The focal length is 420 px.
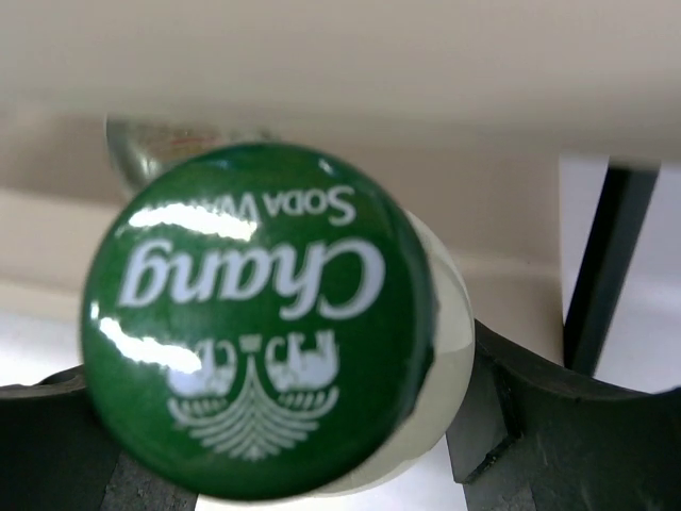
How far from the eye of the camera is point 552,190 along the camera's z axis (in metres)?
0.256

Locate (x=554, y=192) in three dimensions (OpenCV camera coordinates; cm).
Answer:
(12.6, -3.8, 25.5)

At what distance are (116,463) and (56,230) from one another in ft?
0.843

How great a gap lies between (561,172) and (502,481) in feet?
0.822

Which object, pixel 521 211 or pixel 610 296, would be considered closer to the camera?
pixel 610 296

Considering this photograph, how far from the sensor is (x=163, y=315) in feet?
0.204

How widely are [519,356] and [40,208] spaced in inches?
12.49

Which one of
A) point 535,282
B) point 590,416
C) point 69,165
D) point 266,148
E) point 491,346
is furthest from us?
point 69,165

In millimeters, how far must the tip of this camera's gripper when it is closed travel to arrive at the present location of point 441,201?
134

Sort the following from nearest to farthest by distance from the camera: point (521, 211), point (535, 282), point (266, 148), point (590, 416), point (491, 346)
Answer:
point (590, 416)
point (266, 148)
point (491, 346)
point (535, 282)
point (521, 211)

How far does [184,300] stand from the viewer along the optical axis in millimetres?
62

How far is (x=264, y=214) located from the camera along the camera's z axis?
65 mm

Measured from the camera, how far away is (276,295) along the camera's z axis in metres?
0.062

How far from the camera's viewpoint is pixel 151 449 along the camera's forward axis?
0.061 m

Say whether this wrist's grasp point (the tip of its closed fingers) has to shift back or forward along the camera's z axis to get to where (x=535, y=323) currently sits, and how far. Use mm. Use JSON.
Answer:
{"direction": "forward", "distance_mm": 72}

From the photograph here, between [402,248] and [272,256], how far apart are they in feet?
0.068

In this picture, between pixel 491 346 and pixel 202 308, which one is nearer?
pixel 202 308

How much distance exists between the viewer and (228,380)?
0.060m

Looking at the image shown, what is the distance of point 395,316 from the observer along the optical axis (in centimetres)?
6.5

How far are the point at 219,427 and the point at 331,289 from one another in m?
0.026

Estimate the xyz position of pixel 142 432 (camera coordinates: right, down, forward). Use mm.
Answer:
(-31, 26, 61)

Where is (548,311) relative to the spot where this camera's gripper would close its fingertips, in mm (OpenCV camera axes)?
(112, 13, 74)

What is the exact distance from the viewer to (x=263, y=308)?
0.061 metres

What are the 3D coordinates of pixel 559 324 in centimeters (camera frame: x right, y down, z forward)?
(11.1, 3.7, 22.0)

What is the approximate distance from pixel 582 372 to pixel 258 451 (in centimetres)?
19.4

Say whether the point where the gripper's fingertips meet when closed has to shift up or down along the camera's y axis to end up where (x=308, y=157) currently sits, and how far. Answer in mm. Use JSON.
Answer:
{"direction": "up", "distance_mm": 35}

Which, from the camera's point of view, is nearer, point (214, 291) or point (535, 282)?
point (214, 291)
